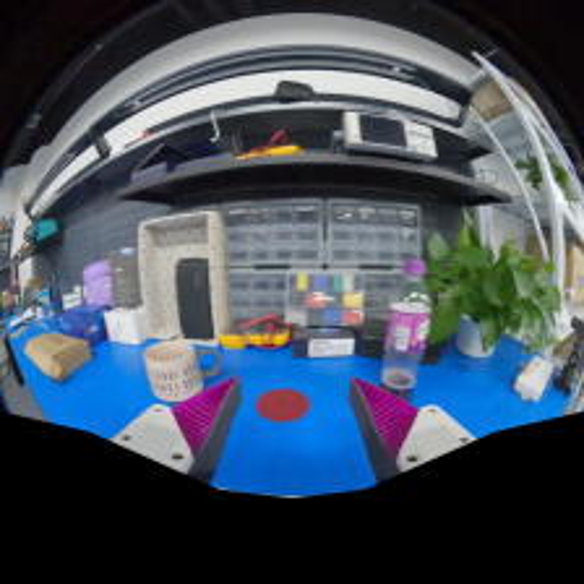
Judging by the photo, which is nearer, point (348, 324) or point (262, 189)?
point (348, 324)

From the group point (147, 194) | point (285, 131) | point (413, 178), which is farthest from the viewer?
point (285, 131)

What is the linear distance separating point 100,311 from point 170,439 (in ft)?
2.523

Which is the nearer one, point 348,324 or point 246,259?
point 348,324

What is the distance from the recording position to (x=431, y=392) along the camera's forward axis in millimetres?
331

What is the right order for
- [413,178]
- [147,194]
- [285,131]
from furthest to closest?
[285,131] > [147,194] > [413,178]

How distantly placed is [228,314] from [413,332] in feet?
1.654

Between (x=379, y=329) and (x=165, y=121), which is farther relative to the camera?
(x=165, y=121)

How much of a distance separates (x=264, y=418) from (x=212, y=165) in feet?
1.696

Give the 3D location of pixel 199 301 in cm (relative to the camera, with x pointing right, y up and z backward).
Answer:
(-23.7, -2.5, -54.7)

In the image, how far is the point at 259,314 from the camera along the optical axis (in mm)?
642

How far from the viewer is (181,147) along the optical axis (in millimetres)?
624

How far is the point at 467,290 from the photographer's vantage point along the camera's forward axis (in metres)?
0.324

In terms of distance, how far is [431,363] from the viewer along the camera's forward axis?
0.425 metres

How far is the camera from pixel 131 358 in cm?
45.5

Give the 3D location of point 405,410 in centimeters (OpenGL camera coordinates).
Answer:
(6.0, -6.4, -9.9)

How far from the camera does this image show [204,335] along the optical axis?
57.0cm

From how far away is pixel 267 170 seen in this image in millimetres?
479

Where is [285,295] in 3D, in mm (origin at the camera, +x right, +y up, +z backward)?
(-19, -11, -568)

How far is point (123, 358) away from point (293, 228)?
0.569 metres

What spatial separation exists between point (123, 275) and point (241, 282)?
1.310 feet

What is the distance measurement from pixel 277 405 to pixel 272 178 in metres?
0.539

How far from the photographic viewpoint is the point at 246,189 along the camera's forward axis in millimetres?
696
